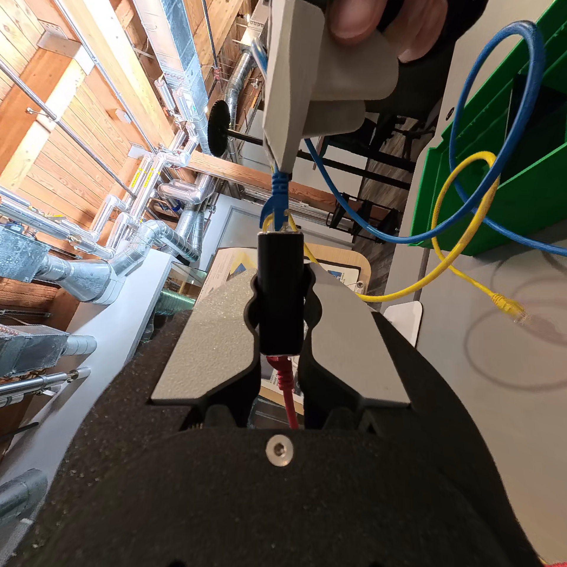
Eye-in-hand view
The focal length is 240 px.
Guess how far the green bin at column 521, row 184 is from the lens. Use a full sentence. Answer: The distance between the lens and the green bin at column 521, row 184 is 237 mm.
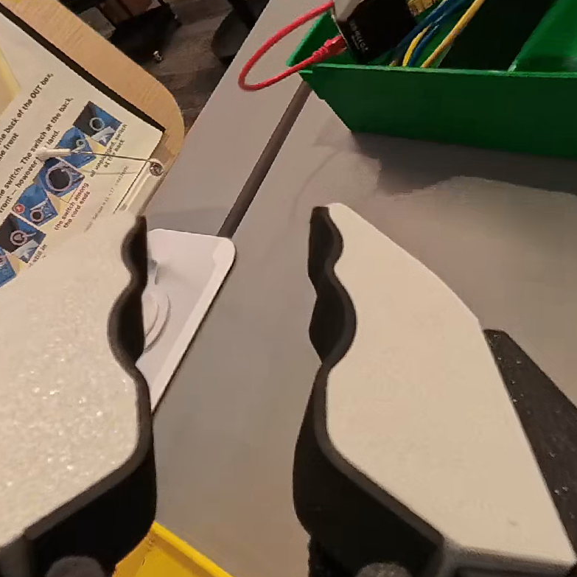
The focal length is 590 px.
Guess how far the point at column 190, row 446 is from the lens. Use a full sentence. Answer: The distance between the lens and the point at column 190, row 446 is 498 mm.
